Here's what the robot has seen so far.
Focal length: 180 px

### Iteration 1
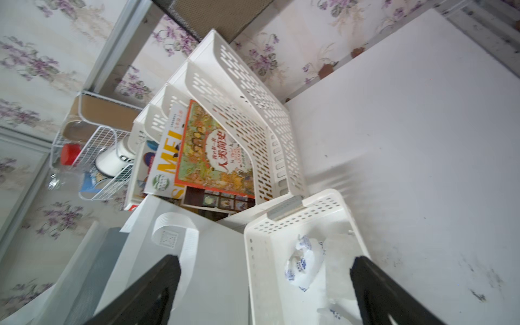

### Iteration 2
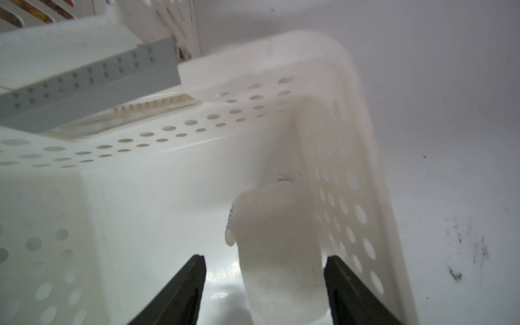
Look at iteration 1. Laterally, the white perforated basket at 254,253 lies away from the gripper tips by 1.6 cm left.
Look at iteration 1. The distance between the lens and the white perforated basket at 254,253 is 36.7 cm.
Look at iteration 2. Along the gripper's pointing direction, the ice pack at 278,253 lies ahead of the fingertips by 0.6 cm.
